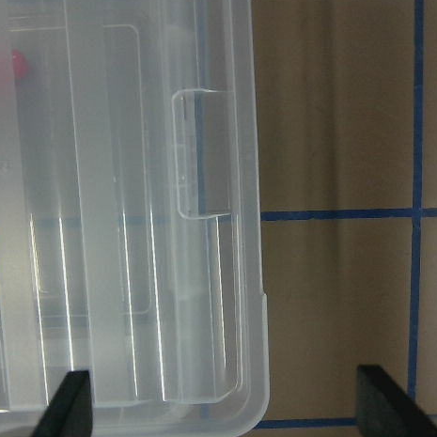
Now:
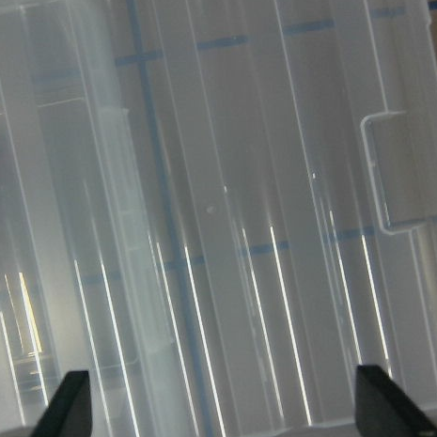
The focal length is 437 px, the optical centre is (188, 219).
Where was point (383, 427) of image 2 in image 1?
on the gripper
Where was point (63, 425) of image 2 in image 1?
on the gripper
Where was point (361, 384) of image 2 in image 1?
on the gripper
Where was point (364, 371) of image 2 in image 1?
on the gripper
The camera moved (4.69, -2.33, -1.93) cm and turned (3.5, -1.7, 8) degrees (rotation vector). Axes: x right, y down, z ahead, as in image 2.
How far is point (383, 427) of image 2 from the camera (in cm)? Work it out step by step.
In image 1: it moves with the camera, so can't triangulate
Estimated depth ≈ 12.4 cm
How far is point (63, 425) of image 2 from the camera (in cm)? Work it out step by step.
In image 1: it moves with the camera, so can't triangulate
Estimated depth ≈ 11.5 cm
